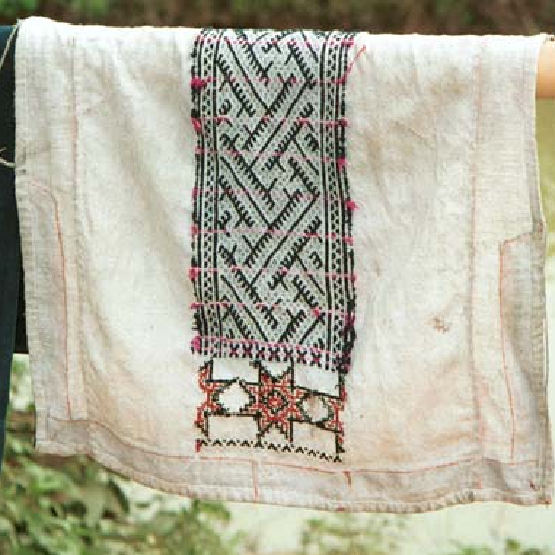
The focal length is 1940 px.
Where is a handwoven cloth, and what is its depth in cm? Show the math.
Location: (287, 262)
Edges: (16, 140), (541, 376)
Apparent size = √((541 − 16)² + (376 − 140)²) = 576 px
Real size ≈ 48.8 cm
Distance from the camera = focal length × real size ÷ apparent size = 1940 × 48.8 ÷ 576 = 164.4 cm
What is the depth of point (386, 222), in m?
1.623
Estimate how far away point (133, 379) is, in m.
1.700
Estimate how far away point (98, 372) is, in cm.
171.2
